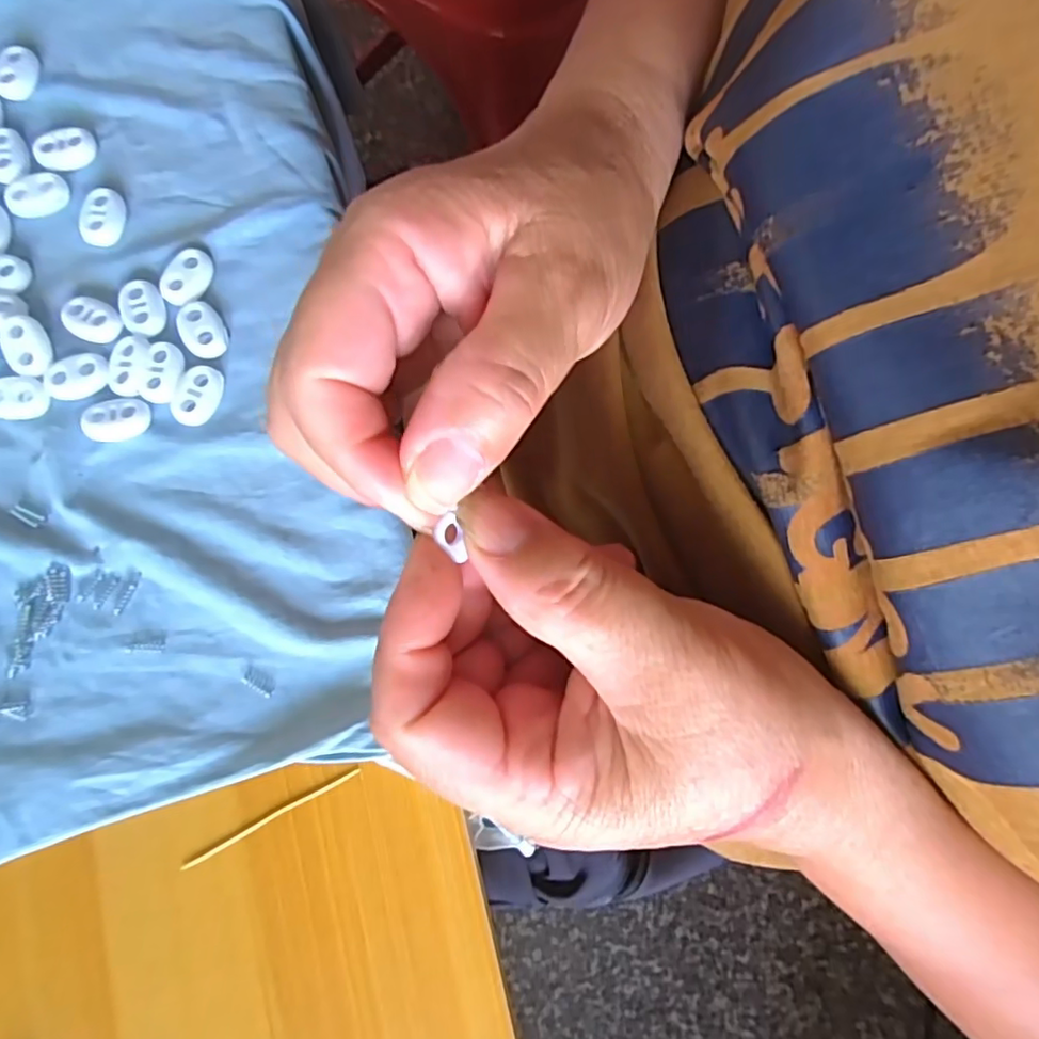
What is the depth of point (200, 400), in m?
0.234
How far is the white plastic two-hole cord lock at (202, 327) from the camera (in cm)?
23.9
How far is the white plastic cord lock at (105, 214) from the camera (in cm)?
24.9
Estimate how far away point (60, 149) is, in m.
0.251
